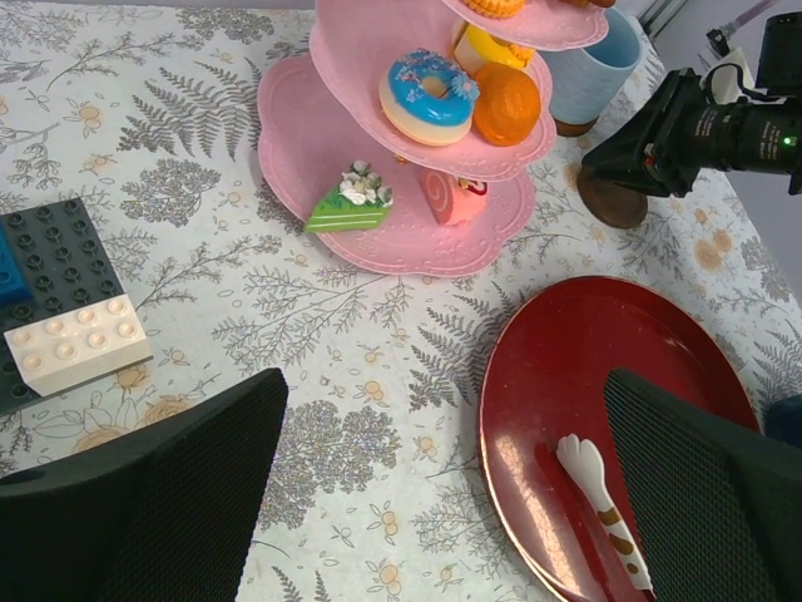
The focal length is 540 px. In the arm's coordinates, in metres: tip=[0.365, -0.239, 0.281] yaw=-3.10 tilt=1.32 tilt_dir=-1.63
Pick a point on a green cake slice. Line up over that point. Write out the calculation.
Green cake slice: at (354, 207)
Spot straight below the gripper: (302, 481)
Offset right in the picture ≈ 0.008 m
Offset up in the picture ≈ 0.200 m
Picture right, in the arm's axes = (cos(yaw), sin(yaw)) = (cos(-3.10), sin(-3.10)) = (-0.999, -0.042)
Picture up, in the arm's axes = (-sin(yaw), cos(yaw)) = (0.042, -0.999)
Move = offset right × picture right + offset up × picture up = 0.008 × (-0.999, -0.042) + 0.200 × (0.042, -0.999) = (0.000, -0.200) m
Target = tip + move = (0.365, -0.239) + (0.000, -0.200) = (0.365, -0.439) m
Length of the move = √(0.000² + (-0.200)²) = 0.200 m
Lined up before moving (within 0.02 m)? 0.200 ≥ 0.02, so no
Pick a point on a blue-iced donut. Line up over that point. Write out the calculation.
Blue-iced donut: at (427, 90)
Spot straight below the gripper: (302, 481)
Offset right in the picture ≈ 0.034 m
Offset up in the picture ≈ 0.245 m
Picture right, in the arm's axes = (cos(yaw), sin(yaw)) = (cos(-3.10), sin(-3.10)) = (-0.999, -0.042)
Picture up, in the arm's axes = (-sin(yaw), cos(yaw)) = (0.042, -0.999)
Move = offset right × picture right + offset up × picture up = 0.034 × (-0.999, -0.042) + 0.245 × (0.042, -0.999) = (-0.024, -0.246) m
Target = tip + move = (0.365, -0.239) + (-0.024, -0.246) = (0.341, -0.485) m
Length of the move = √((-0.024)² + (-0.246)²) = 0.247 m
Lined up before moving (within 0.02 m)? 0.247 ≥ 0.02, so no
